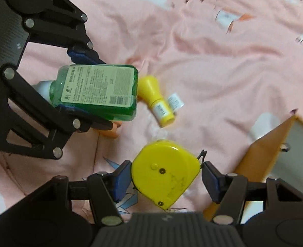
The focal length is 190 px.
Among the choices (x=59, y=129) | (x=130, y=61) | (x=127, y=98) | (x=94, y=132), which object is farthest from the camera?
(x=130, y=61)

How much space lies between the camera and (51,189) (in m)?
0.08

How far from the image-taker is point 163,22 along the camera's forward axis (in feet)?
1.05

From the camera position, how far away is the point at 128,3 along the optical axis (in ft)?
0.93

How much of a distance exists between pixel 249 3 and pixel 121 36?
39.8 cm

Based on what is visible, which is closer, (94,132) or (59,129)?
(59,129)

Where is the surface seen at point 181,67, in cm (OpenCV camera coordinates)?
(4.9, -9.3, 30.7)

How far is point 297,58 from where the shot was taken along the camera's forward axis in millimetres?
332

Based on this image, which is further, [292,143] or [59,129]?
[292,143]

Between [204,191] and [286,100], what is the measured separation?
0.648ft

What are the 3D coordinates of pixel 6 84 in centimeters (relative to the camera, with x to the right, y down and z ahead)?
(-8.0, -2.1, 8.1)

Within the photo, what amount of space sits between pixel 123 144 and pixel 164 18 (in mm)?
238

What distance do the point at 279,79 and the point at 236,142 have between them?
5.59 inches

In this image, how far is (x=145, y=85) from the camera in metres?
0.28

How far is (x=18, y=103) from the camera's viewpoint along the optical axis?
90 mm

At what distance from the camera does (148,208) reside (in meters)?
0.25

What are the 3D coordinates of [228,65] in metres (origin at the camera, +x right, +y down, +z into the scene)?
(0.133, -0.102, 0.301)

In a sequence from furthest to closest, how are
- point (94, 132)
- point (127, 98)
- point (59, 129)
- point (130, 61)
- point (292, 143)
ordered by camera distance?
point (130, 61)
point (94, 132)
point (292, 143)
point (127, 98)
point (59, 129)

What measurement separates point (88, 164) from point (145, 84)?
0.14m

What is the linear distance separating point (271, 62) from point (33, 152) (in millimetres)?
367

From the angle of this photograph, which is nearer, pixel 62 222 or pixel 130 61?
pixel 62 222

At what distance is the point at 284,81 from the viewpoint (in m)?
0.27

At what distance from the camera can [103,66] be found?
0.15 meters
